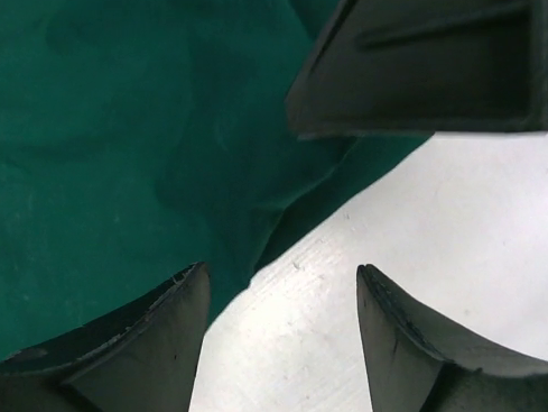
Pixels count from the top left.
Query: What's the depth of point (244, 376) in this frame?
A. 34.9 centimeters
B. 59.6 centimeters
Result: A
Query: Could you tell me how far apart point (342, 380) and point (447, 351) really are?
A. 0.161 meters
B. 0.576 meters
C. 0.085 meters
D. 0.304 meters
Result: D
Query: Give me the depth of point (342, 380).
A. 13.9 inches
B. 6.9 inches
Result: A
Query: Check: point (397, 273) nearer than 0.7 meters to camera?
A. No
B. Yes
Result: B
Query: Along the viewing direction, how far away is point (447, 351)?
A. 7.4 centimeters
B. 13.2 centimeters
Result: A
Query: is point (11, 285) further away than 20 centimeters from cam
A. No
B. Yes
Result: B
